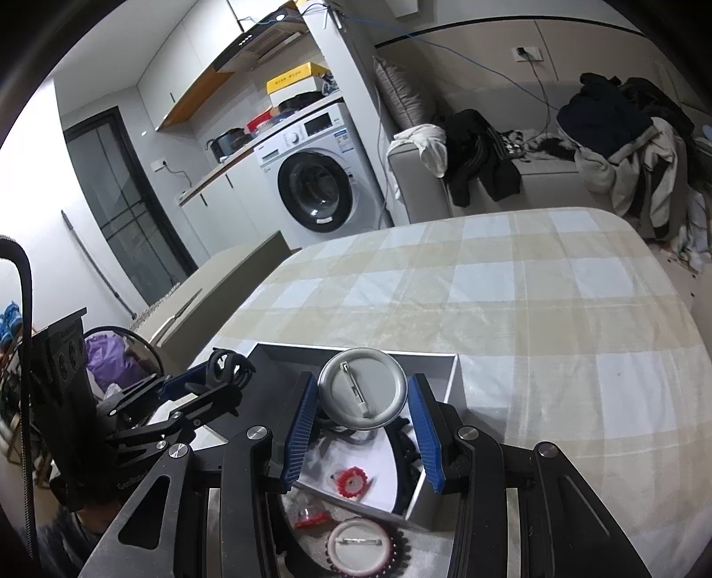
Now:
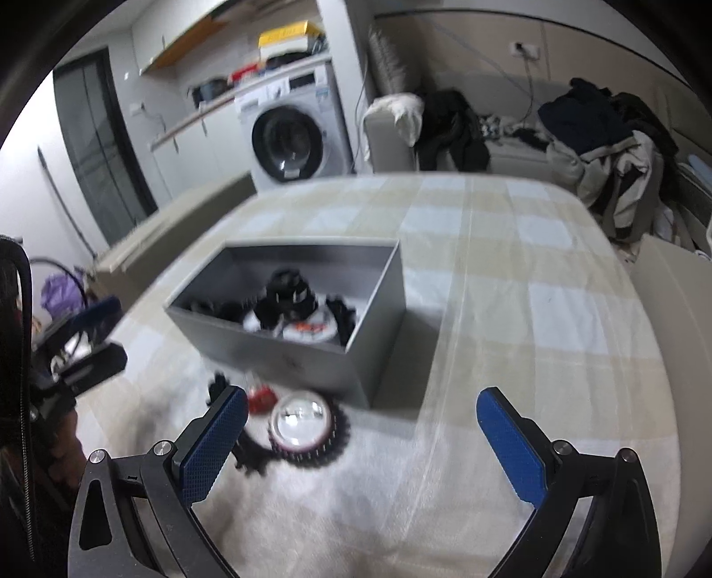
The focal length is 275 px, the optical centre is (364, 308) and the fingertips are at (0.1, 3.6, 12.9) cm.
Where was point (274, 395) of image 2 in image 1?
[330, 517]
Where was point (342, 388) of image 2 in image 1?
[402, 524]
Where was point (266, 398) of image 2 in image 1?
[322, 521]
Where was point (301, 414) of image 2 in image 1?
[359, 543]
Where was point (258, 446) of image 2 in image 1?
[316, 564]
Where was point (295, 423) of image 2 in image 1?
[353, 551]
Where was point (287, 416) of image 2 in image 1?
[344, 544]
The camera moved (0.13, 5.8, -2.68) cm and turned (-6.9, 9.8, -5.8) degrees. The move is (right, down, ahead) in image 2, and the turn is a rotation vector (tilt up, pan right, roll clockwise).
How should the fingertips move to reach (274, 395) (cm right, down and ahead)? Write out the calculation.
Match in image 1: (330, 517)
Lens distortion: too large to triangulate
Estimated depth ≈ 18.0 cm
Right of the camera ≈ -6.3 cm
Down from the camera ≈ 6.1 cm
Offset = (right, down, depth) − fingertips = (-6.3, 6.1, 18.0) − (0.1, 3.6, 12.9) = (-6.4, 2.5, 5.1) cm
Would closing now pinch that exact spot? no
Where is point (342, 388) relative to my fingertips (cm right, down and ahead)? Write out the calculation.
Match in image 1: (402, 524)
Lens distortion: too large to triangulate
Estimated depth ≈ 15.8 cm
Right of the camera ≈ -1.3 cm
Down from the camera ≈ 4.8 cm
Offset = (right, down, depth) − fingertips = (-1.3, 4.8, 15.8) − (0.1, 3.6, 12.9) = (-1.4, 1.2, 2.9) cm
Would closing now pinch that exact spot? no
